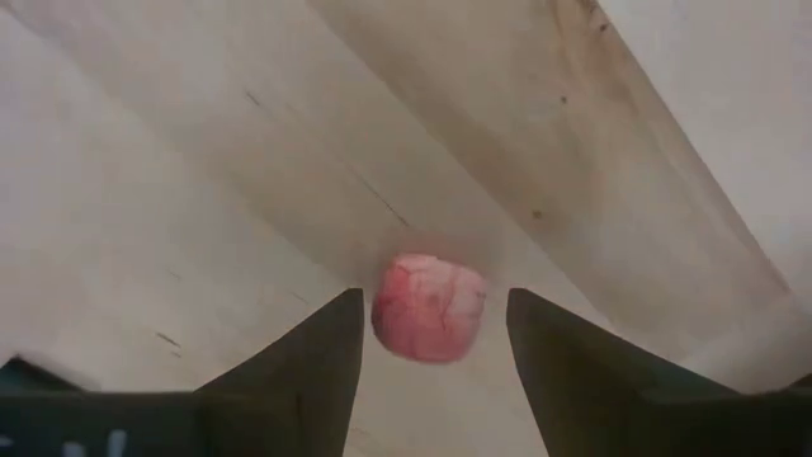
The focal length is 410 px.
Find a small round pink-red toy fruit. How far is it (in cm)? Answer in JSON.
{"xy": [429, 312], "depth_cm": 10.2}
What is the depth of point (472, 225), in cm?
11.1
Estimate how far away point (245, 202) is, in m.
0.106
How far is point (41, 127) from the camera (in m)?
0.096
